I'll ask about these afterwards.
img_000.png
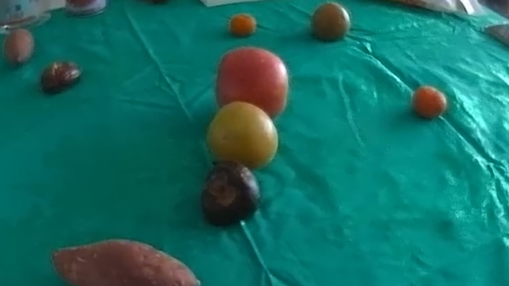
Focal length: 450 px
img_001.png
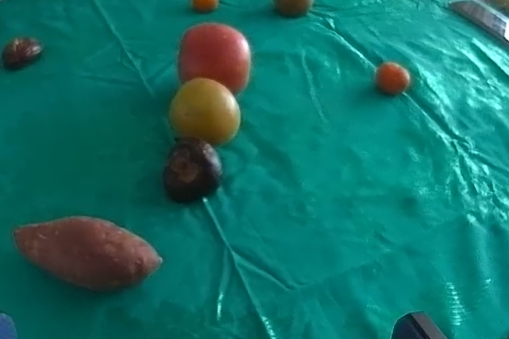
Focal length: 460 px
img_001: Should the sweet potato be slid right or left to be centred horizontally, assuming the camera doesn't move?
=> right
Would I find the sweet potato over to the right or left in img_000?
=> left
